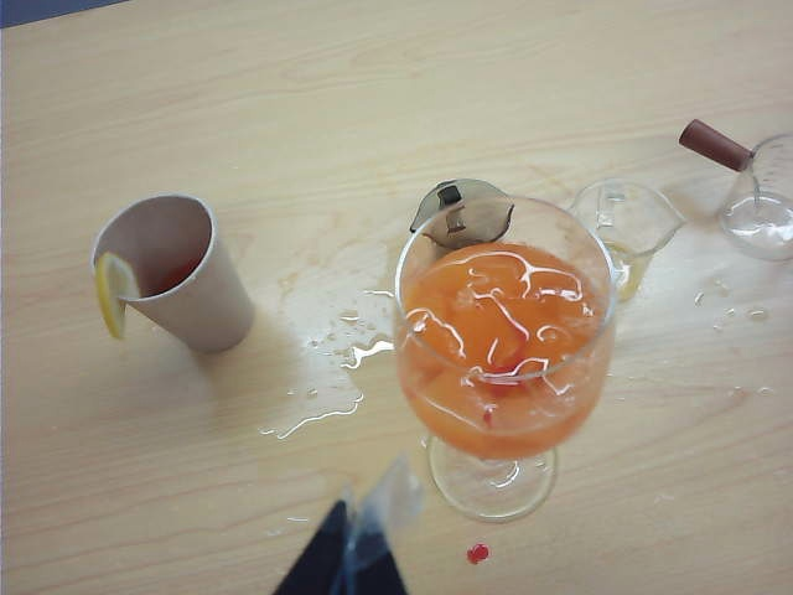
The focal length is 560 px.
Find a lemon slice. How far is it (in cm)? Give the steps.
Location: (117, 282)
Endpoints: (109, 252), (125, 322)
Size in the image = sqrt((125 - 109)^2 + (322 - 252)^2) = 72 px
Real size: about 3.9 cm
Distance = focal length * real size / size in the image = 560 * 3.9 / 72 = 30.3 cm
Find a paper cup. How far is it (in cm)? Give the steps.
Location: (193, 296)
Endpoints: (124, 209), (244, 334)
Size in the image = sqrt((244 - 124)^2 + (334 - 209)^2) = 173 px
Real size: about 10.9 cm
Distance = focal length * real size / size in the image = 560 * 10.9 / 173 = 35.3 cm
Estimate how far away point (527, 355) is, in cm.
18.7
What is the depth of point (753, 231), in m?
0.395
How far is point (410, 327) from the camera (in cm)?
19.5
